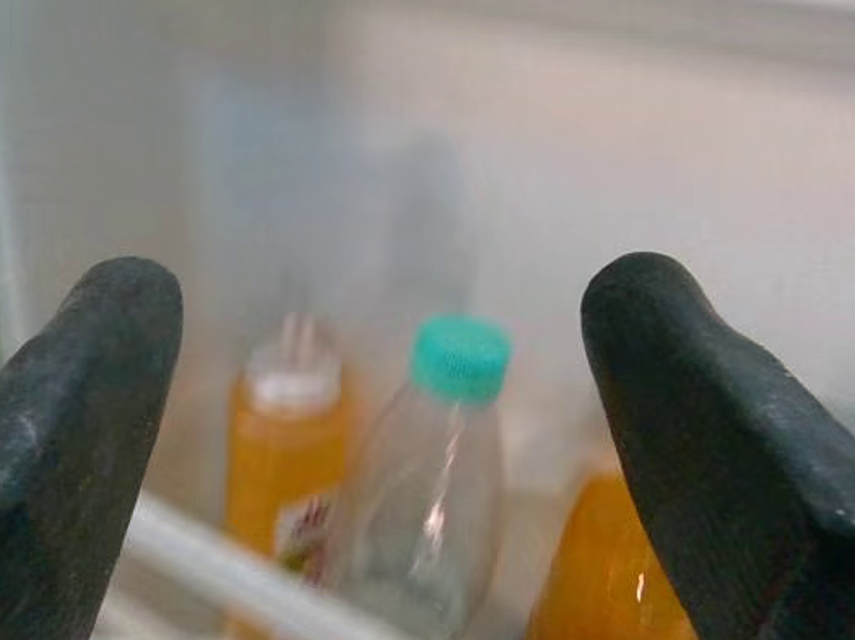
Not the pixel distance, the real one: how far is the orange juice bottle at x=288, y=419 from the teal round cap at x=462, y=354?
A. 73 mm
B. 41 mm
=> A
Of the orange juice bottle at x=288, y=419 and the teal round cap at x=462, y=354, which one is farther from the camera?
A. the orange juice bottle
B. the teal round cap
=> A
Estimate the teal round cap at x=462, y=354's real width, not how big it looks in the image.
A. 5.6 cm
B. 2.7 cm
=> B
